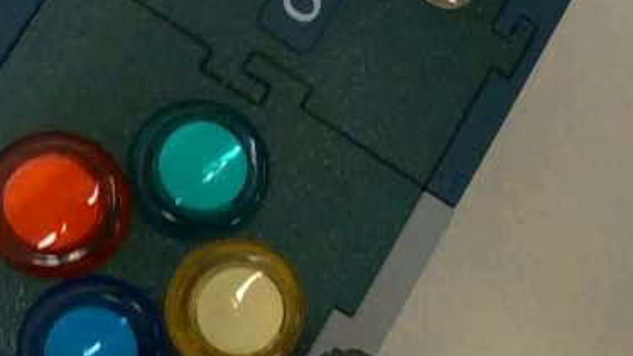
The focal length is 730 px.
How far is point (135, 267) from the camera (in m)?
0.169
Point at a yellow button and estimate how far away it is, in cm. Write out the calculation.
Position in the image: (240, 311)
Endpoints: (165, 315), (304, 302)
Size in the image = sqrt((304 - 165)**2 + (315 - 302)**2) = 140 px
True size ~ 3.2 cm
Depth = focal length * true size / size in the image = 730 * 3.2 / 140 = 16.7 cm
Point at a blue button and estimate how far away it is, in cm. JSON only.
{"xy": [90, 348], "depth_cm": 15.9}
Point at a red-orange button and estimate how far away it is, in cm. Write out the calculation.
Position in the image: (56, 203)
Endpoints: (54, 132), (54, 277)
Size in the image = 277 - 132 = 145 px
True size ~ 3.2 cm
Depth = focal length * true size / size in the image = 730 * 3.2 / 145 = 16.1 cm
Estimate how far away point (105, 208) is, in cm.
16.1
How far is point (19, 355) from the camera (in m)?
0.162
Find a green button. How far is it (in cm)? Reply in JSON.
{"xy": [201, 167], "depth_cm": 16.3}
